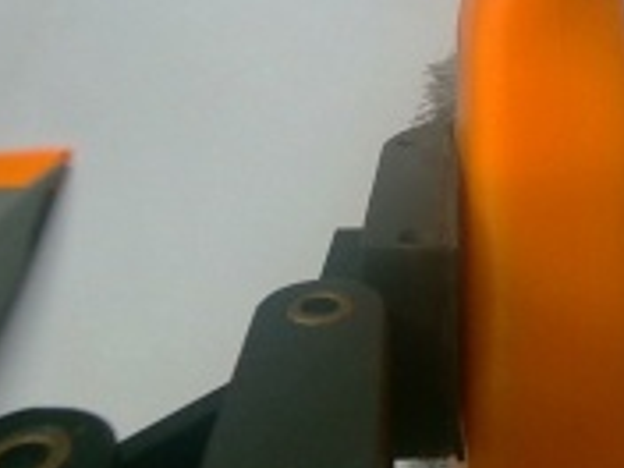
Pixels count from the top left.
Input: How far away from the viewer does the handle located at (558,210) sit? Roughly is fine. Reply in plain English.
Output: Around 82 millimeters.
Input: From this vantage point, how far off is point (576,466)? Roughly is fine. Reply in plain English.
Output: Estimated at 80 millimeters.
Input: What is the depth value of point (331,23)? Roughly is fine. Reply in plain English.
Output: It's 214 millimeters away.
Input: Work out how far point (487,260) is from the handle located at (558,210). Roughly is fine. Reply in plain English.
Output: My estimate is 10 millimeters.
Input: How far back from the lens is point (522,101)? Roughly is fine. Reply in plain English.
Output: Depth: 81 millimeters.
